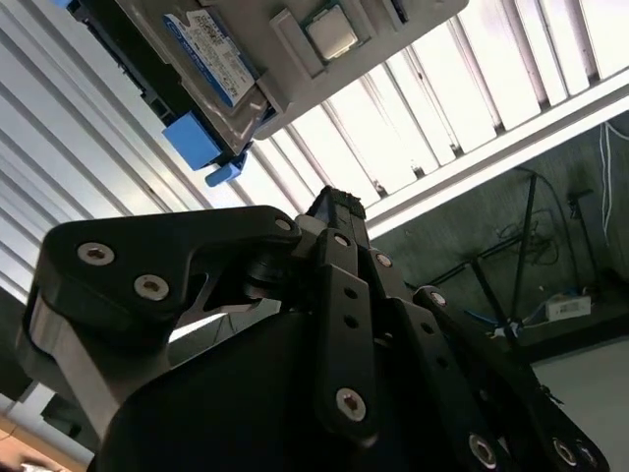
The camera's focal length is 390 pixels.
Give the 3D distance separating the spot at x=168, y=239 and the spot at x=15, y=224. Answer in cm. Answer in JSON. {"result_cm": 45.8}
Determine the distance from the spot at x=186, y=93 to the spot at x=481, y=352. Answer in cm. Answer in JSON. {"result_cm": 17.4}
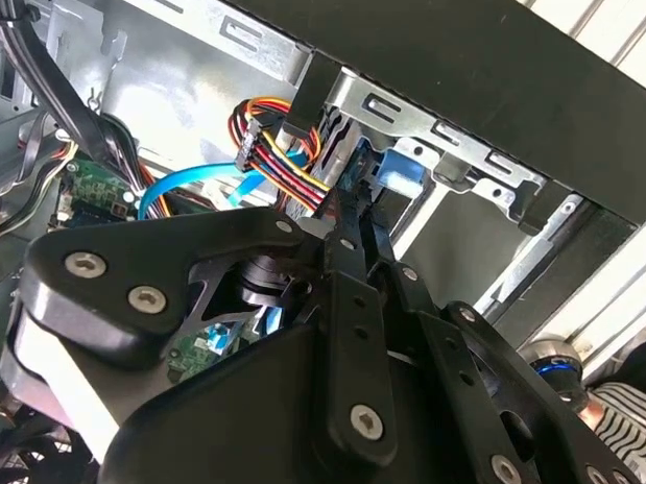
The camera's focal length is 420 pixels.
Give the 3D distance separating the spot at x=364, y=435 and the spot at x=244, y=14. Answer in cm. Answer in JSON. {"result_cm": 10.9}
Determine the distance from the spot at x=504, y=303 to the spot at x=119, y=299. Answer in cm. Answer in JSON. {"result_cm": 14.8}
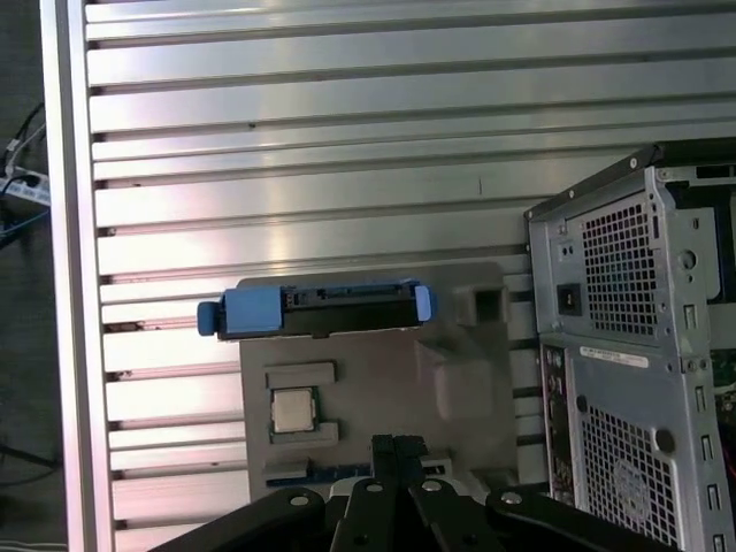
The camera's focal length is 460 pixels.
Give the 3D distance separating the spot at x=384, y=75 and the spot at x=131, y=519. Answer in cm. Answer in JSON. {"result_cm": 42.6}
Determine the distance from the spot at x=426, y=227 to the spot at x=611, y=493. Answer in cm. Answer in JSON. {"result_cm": 22.8}
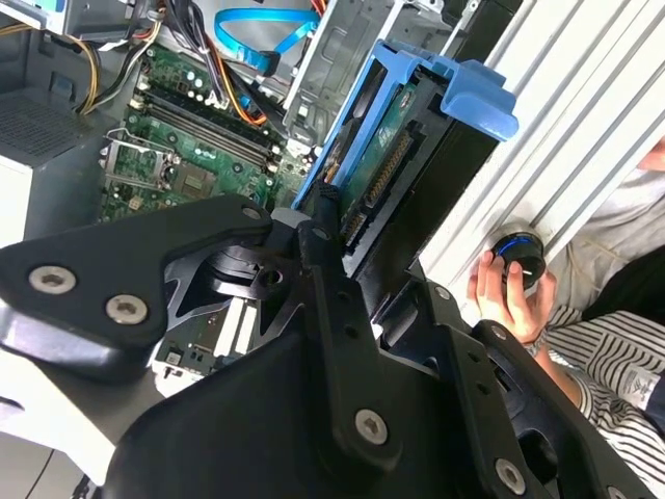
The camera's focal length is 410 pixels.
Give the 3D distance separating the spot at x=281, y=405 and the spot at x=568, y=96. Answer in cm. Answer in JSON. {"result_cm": 49.1}
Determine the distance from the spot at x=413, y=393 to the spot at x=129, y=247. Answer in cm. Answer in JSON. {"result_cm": 6.2}
